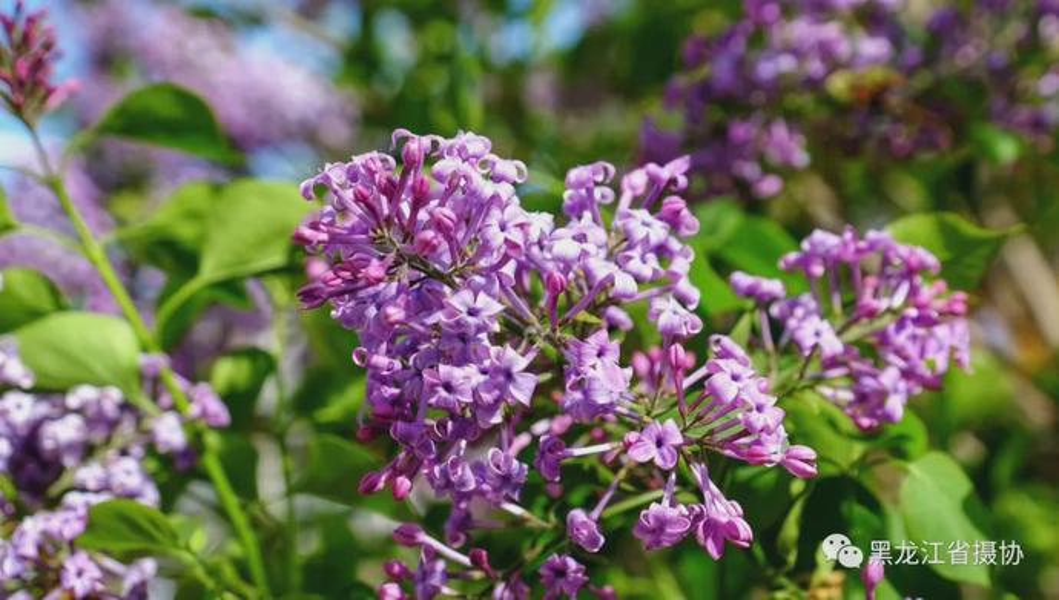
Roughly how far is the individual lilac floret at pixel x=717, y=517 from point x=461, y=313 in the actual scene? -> approximately 2.7 inches
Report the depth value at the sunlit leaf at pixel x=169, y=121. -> approximately 18.3 inches
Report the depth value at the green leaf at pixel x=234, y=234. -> approximately 17.8 inches
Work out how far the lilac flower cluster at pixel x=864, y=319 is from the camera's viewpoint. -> approximately 15.7 inches
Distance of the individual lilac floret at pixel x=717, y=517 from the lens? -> approximately 13.7 inches
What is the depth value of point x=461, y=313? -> approximately 13.4 inches
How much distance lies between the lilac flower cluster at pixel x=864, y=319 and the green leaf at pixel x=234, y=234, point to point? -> approximately 6.7 inches
